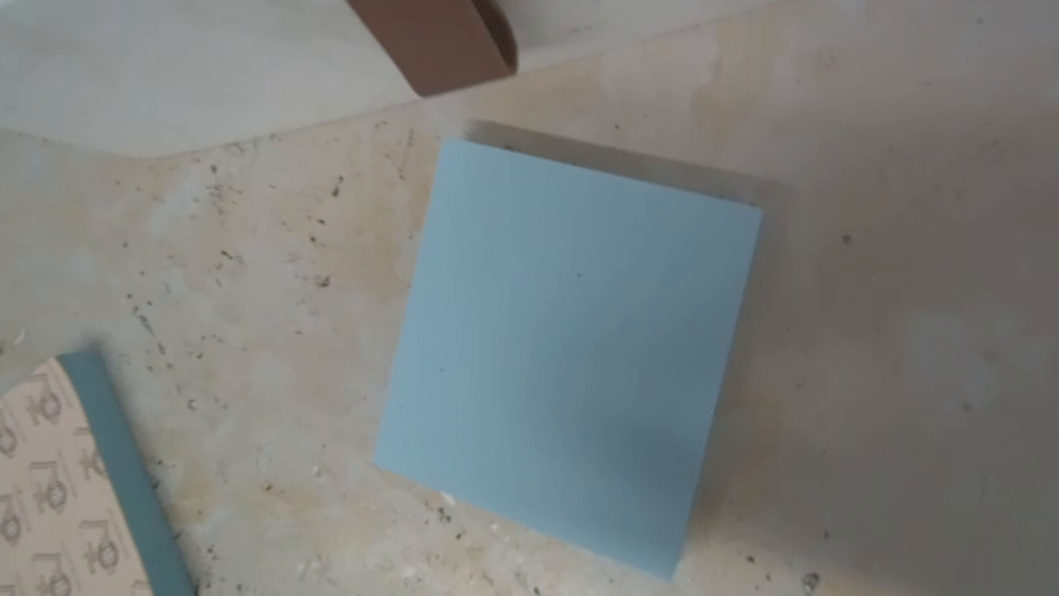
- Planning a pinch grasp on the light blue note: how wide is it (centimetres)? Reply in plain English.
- It measures about 7.4 cm.
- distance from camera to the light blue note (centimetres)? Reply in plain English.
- 14.2 cm, roughly.
